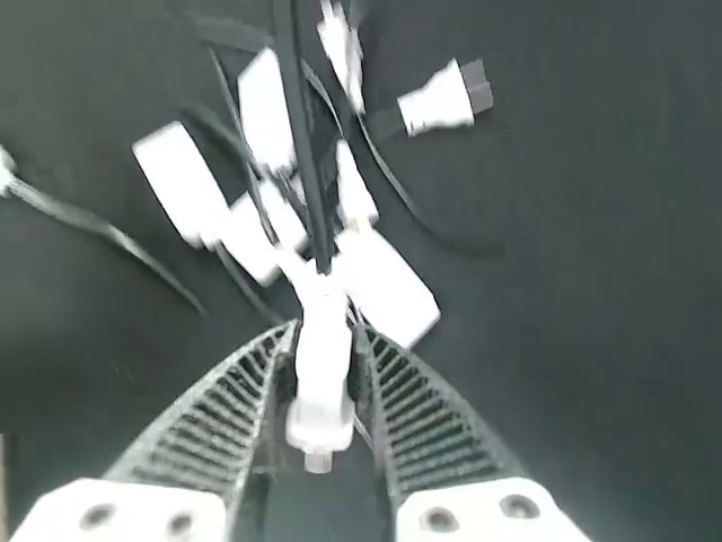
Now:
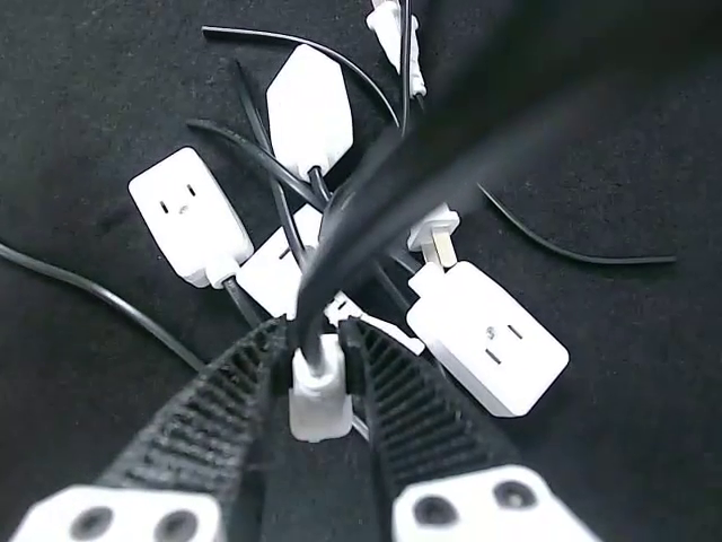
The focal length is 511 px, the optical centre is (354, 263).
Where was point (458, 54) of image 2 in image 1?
[383, 72]
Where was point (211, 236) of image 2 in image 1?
[201, 201]
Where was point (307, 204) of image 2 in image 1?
[270, 182]
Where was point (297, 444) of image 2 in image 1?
hidden
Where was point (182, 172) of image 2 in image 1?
[178, 152]
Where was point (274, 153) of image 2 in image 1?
[246, 141]
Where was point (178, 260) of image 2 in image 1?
[177, 216]
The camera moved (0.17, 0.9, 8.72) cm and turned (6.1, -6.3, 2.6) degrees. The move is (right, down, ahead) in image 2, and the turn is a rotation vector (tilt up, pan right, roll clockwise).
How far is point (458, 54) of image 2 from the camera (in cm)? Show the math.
Same point in image 1: (383, 72)
Lens distortion: small
With the camera's turn undone = (383, 72) rotated by (-6.1, 6.3, -2.6) degrees = (431, 128)
Parallax in y = 128 - 54 = 74 px
Pixels from centre = 128 - 263 = -135 px
Depth = (focal length × move down - pixels from centre × move ahead) / parallax = (511 × 0.9 - (-135) × 8.72) / 74 = (459.9 - (-1177.2)) / 74 = 1637.1 / 74 = 22.1 cm
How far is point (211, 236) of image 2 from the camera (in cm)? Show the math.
Same point in image 1: (201, 201)
Lens distortion: small
With the camera's turn undone = (201, 201) rotated by (-6.1, 6.3, -2.6) degrees = (260, 262)
Parallax in x = 260 - 211 = 49 px
Pixels from centre = 260 - 354 = -94 px
Depth = (focal length × move right - pixels from centre × move ahead) / parallax = (511 × 0.17 - (-94) × 8.72) / 49 = (86.87 - (-819.68)) / 49 = 906.55 / 49 = 18.5 cm
